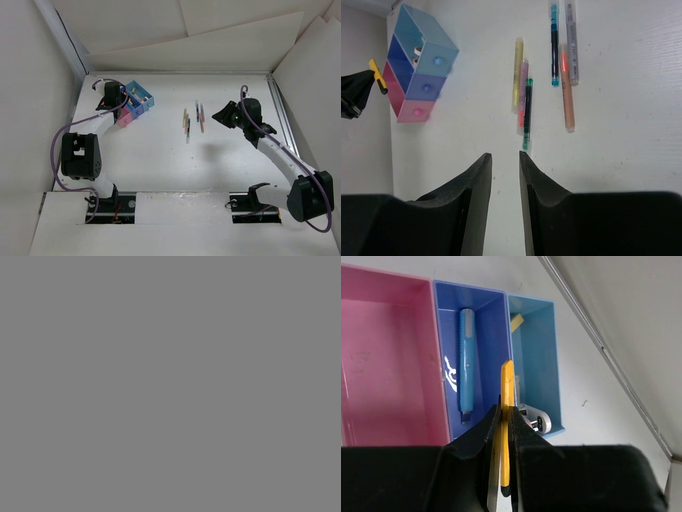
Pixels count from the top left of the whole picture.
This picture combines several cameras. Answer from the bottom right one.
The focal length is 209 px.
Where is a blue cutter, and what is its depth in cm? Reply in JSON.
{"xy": [465, 362], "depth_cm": 25.2}
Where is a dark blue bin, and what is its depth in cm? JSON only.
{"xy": [486, 336], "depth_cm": 25.0}
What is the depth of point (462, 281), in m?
0.26
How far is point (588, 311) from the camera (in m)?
0.44
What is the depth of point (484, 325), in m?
0.25
